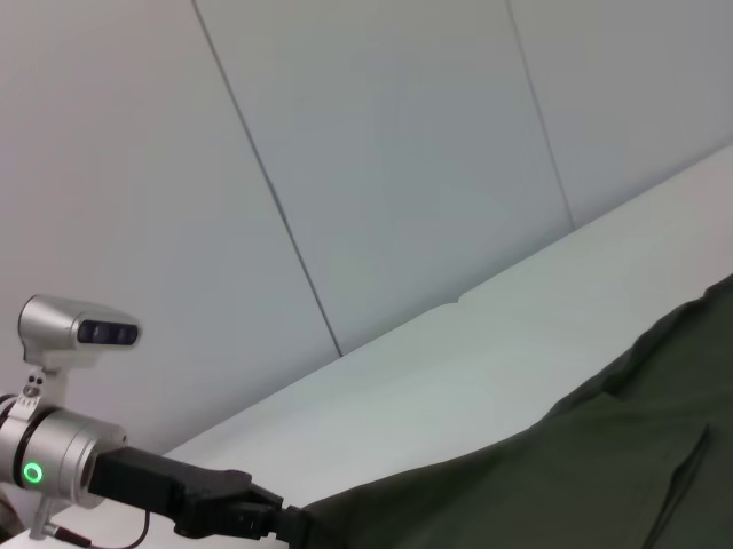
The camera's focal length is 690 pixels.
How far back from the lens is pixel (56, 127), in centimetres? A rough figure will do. Approximately 74cm.
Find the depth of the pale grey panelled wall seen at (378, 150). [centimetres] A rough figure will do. About 88cm.
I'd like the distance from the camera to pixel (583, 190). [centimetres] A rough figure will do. Its depth is about 101cm.
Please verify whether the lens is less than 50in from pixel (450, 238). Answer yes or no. yes
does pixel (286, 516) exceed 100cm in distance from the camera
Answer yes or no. no
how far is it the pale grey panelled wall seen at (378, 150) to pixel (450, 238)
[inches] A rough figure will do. I'd say 6in.
